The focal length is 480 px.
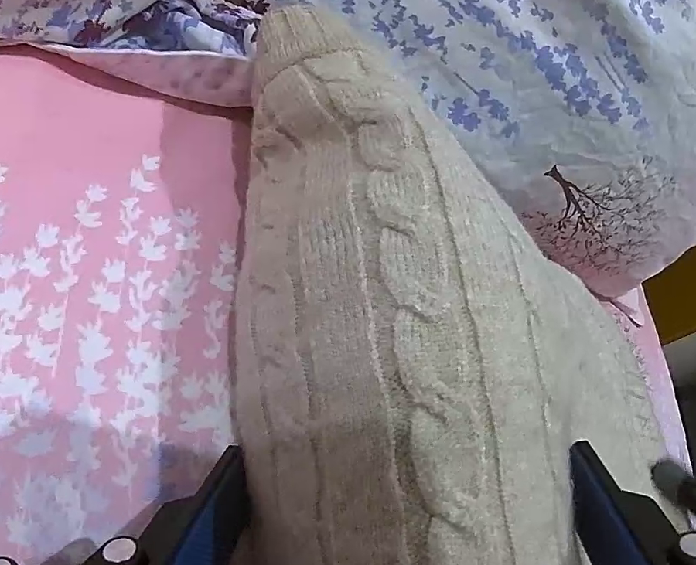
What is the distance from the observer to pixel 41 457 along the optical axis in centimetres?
8.3

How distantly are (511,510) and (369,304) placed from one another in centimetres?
5.0

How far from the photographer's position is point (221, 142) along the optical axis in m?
0.155

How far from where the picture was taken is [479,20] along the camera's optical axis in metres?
0.157

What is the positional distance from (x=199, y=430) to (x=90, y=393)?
2.9 cm

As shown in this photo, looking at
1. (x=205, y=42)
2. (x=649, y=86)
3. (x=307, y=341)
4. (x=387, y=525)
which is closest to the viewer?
(x=387, y=525)

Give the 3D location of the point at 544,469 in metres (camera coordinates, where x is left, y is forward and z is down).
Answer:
(-0.040, 0.088, 0.039)

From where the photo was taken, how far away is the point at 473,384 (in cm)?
9.0

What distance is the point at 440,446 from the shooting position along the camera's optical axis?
83 millimetres

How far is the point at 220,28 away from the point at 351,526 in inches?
6.28

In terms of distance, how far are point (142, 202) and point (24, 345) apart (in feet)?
0.174

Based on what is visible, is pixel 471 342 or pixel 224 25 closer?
pixel 471 342

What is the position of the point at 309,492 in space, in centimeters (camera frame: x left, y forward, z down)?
(0.9, 9.1, 4.2)

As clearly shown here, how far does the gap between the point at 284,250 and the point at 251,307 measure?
16mm

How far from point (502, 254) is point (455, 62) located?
0.100m

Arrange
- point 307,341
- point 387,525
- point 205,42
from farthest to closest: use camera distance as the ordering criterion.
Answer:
1. point 205,42
2. point 307,341
3. point 387,525

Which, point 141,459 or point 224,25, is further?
point 224,25

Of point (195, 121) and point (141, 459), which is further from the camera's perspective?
point (195, 121)

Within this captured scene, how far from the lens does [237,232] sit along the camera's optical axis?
146mm

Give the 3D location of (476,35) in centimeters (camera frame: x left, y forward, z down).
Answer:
(-4.6, 16.2, -9.5)

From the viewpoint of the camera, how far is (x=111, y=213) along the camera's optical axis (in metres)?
0.118

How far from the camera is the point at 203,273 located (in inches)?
5.17

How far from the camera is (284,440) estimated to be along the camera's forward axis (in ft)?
0.322
